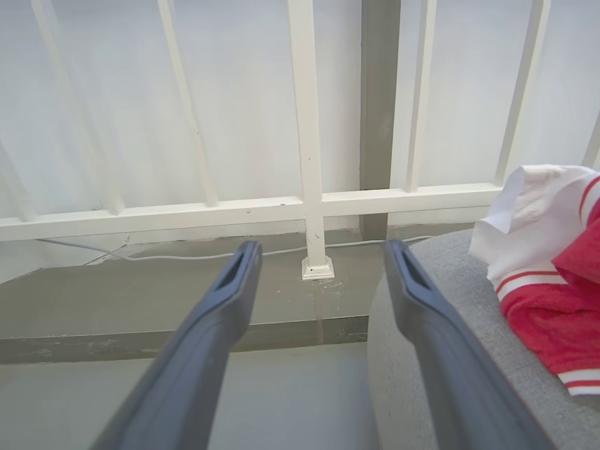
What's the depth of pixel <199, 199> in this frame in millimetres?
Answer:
around 891 mm
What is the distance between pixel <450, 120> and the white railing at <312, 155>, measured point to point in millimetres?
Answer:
around 457 mm
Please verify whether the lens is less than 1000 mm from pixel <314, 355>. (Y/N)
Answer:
Y
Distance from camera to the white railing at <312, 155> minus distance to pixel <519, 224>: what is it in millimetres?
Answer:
around 381 mm
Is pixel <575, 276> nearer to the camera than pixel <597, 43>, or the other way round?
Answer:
pixel <575, 276>
